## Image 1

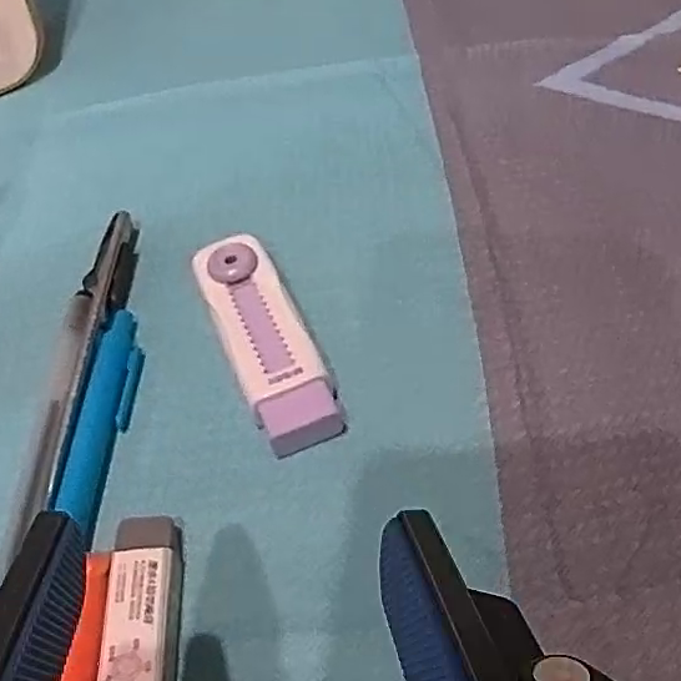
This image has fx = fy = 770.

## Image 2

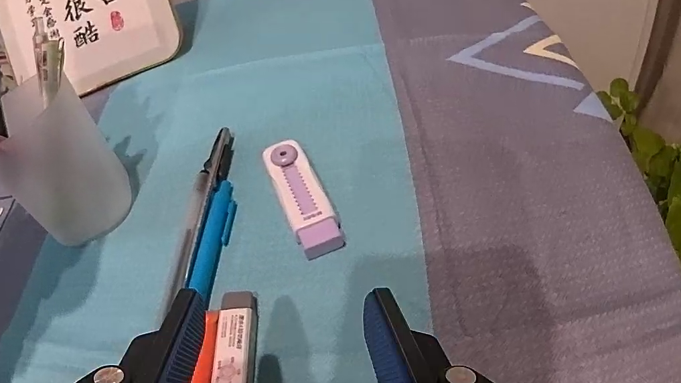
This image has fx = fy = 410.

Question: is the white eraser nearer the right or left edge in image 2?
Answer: left

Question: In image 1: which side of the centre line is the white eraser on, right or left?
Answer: left

